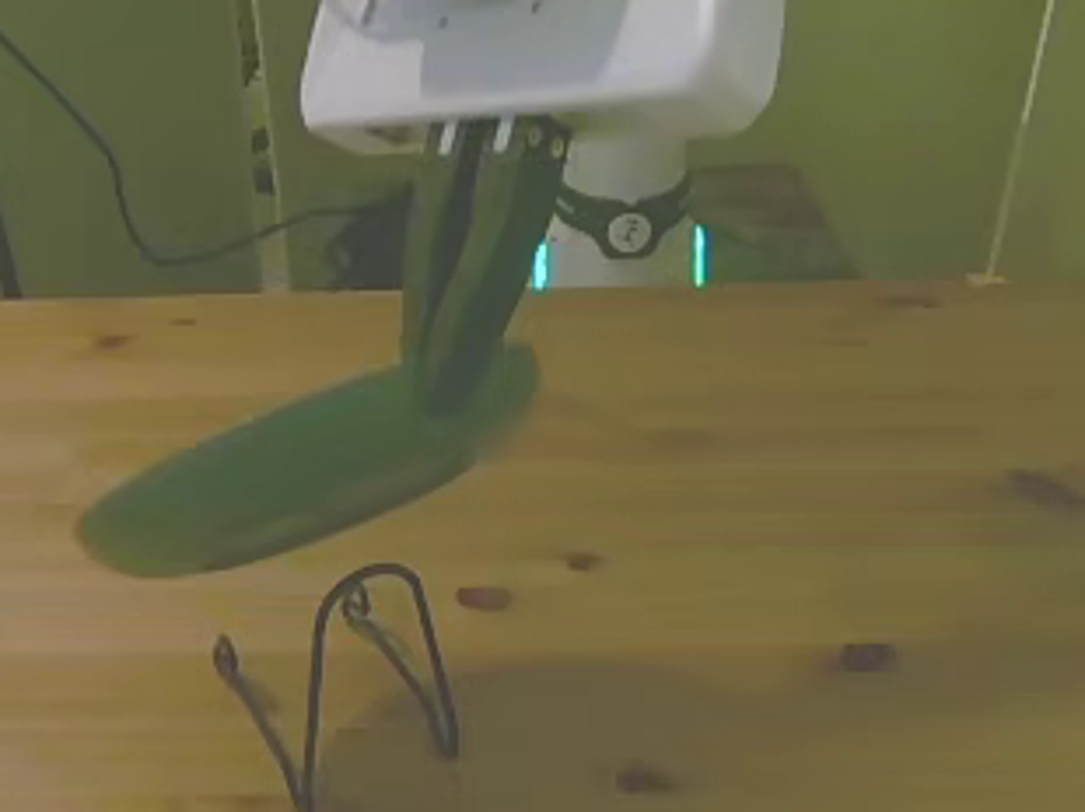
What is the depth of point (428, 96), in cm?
47.7
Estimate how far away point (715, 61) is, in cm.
39.3
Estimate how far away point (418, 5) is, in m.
0.493
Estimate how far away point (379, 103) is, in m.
0.497
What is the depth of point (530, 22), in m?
0.447
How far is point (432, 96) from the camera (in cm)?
47.6
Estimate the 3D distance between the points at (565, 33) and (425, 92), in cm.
6.3
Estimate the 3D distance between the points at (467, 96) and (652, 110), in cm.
6.5
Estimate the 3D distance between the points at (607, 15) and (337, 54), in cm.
13.4
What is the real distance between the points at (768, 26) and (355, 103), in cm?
16.3
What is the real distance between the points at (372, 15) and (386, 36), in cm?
1.5
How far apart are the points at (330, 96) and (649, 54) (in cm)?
15.2
